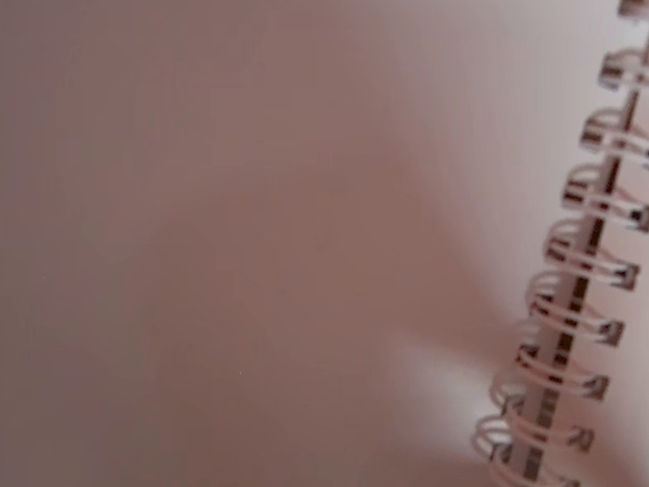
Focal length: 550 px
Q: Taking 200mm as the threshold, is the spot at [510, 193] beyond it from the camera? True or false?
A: False.
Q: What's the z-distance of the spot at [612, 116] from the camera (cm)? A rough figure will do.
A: Roughly 8cm.
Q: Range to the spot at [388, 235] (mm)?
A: Roughly 84mm.
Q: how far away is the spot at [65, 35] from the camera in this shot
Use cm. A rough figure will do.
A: Roughly 8cm.
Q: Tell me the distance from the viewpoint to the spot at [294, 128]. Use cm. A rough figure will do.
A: Roughly 8cm.
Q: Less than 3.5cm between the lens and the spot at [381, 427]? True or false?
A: False.
